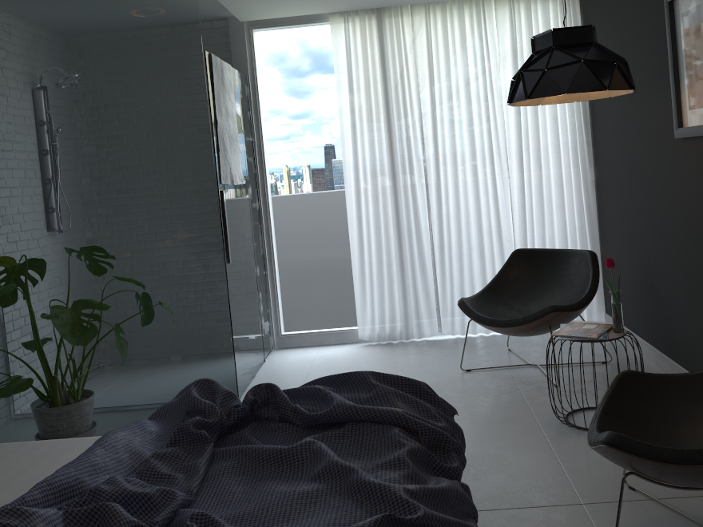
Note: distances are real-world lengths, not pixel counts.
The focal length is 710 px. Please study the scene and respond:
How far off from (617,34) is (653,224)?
123cm

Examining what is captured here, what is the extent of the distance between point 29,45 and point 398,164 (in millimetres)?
2582

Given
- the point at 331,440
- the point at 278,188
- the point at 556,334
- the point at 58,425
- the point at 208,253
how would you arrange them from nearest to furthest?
the point at 331,440 < the point at 556,334 < the point at 58,425 < the point at 208,253 < the point at 278,188

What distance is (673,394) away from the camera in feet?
8.68

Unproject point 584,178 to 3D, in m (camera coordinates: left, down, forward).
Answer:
(-1.72, -0.63, 5.14)

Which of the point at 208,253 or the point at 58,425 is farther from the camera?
the point at 208,253

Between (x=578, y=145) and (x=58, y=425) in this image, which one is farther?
(x=578, y=145)

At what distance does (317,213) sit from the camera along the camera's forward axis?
5.42m

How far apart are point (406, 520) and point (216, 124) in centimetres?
316

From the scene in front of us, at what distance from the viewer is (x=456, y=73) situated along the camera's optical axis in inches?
200

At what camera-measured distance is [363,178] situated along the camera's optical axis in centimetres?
523

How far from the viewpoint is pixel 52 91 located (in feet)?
13.7

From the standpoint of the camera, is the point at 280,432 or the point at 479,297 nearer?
the point at 280,432

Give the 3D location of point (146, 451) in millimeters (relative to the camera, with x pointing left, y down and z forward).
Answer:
(599, 547, 2138)

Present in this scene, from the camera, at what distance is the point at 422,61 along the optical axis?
5092 millimetres

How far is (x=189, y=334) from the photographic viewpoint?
14.1ft

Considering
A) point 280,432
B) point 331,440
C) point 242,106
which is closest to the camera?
point 331,440

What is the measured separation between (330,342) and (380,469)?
11.9 ft

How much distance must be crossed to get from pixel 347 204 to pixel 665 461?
348cm

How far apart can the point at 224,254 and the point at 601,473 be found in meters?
2.37

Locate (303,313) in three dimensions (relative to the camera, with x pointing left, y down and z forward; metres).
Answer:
(0.37, 0.38, 5.54)

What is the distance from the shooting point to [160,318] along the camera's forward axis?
4308mm

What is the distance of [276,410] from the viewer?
2336 mm
